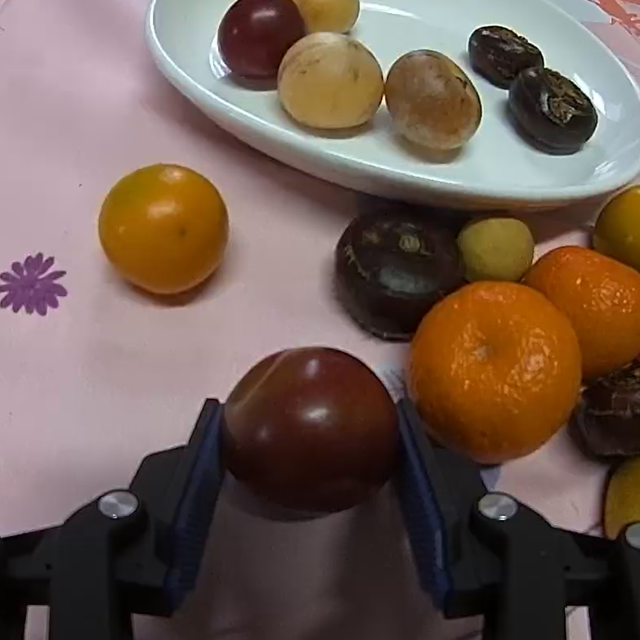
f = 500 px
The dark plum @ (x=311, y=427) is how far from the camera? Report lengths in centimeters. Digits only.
9.3
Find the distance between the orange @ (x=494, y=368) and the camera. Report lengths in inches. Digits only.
4.2
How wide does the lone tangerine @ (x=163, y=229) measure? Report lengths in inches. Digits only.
1.5
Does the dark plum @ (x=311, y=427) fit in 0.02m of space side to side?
nope
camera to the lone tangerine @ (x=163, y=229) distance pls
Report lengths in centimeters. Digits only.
13.3
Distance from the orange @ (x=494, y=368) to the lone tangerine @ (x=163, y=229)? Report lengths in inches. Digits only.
3.6
